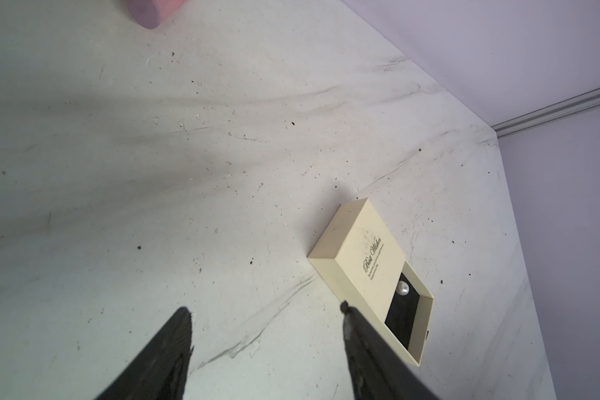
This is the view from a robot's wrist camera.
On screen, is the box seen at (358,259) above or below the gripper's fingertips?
above
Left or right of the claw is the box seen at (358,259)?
right
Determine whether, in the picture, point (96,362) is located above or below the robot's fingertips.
below
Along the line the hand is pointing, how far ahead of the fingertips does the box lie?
10.2 cm
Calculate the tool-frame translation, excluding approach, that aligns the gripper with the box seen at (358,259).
8.0 cm to the right and 6.4 cm down
